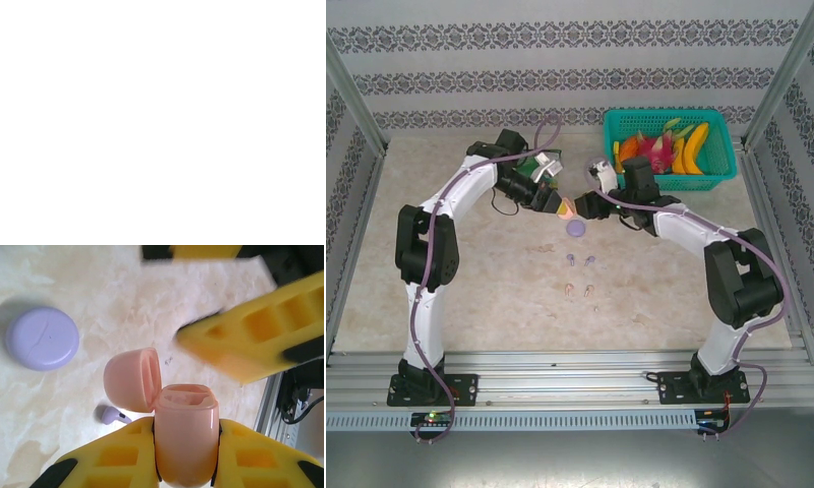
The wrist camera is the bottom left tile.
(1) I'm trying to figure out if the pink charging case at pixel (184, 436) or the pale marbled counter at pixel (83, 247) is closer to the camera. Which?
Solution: pink charging case
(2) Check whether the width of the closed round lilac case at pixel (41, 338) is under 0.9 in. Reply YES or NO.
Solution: NO
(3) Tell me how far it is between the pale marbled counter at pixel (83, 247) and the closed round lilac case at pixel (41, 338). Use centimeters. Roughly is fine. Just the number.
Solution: 10
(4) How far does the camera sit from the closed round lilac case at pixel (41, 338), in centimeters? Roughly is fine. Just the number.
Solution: 18
